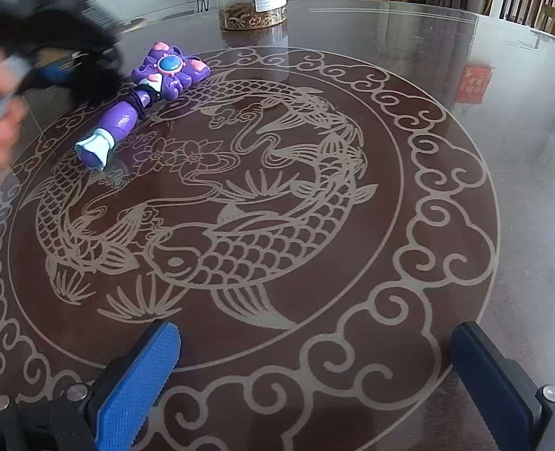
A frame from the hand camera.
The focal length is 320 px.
Q: How far into the scene is the spot at (97, 80), counting from the camera? Answer in millimeters. A rough figure will do. Format: JSON
A: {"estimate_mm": 229}
Q: In this picture, how far from the camera is the spot at (542, 135)? Answer in millimeters. A rough figure will do. Format: JSON
A: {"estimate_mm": 180}
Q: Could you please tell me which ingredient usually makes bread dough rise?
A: Yeast
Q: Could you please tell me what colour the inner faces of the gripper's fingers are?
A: The inner faces of the gripper's fingers are blue.
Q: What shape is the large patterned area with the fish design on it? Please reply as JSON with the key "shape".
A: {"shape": "circle"}
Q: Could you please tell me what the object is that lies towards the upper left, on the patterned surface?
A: A purple toy wand
